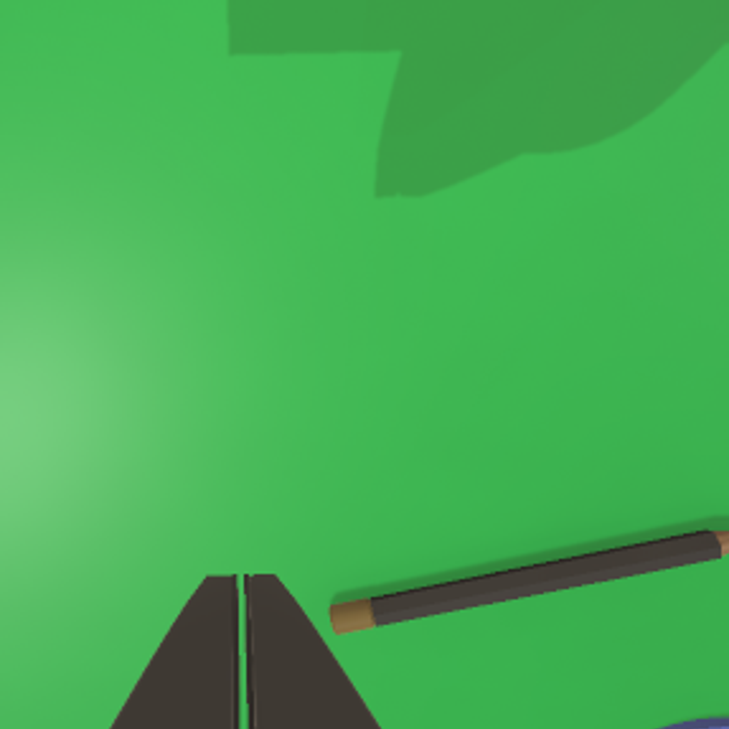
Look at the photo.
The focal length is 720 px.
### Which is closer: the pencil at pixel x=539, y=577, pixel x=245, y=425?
Pixel x=245, y=425

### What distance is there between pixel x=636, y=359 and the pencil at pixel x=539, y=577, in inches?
2.9 inches

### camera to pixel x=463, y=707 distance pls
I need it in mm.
273 millimetres

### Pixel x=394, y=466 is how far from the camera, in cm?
22.4 centimetres

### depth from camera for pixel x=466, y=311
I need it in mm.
206 millimetres

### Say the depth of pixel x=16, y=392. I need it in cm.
19.2 centimetres

